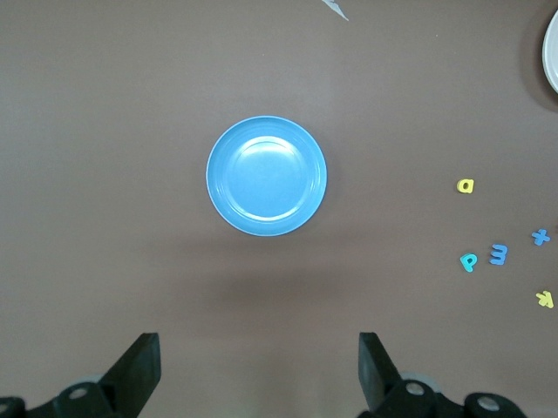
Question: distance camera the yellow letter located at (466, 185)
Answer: 58.6 cm

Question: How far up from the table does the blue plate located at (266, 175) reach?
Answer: 2.0 cm

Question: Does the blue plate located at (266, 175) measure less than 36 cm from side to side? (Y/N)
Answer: Y

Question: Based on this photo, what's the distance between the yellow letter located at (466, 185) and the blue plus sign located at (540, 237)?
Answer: 17.0 cm

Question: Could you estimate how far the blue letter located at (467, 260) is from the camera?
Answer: 60.5 cm

